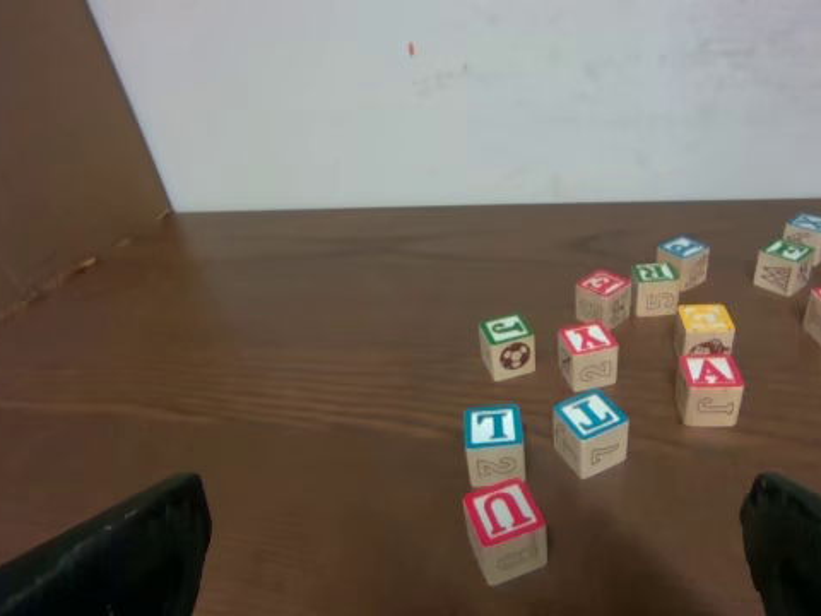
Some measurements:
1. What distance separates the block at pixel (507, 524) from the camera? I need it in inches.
About 9.6 inches.
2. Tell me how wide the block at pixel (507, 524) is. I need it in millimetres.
About 34 millimetres, judging by the image.
